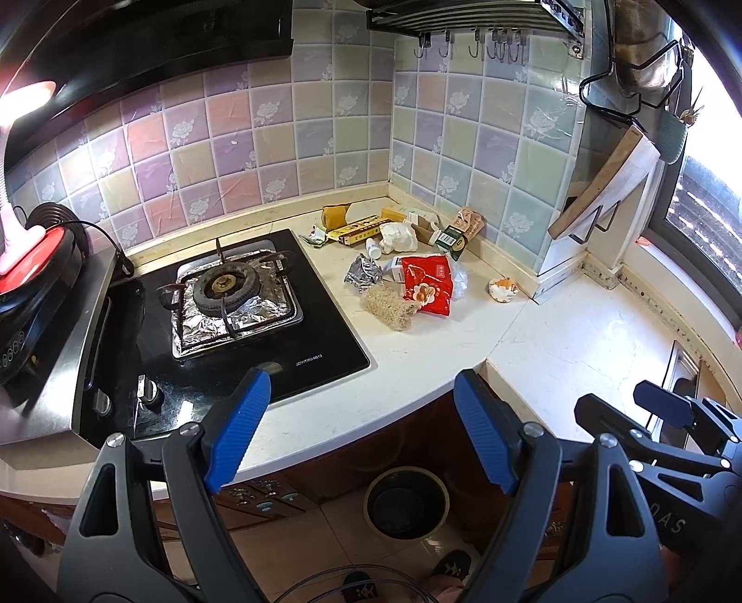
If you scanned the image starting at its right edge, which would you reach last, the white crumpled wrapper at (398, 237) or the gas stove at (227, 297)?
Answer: the gas stove
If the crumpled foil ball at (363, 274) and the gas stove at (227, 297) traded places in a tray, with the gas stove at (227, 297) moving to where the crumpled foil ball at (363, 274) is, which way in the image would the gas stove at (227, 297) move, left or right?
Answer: right
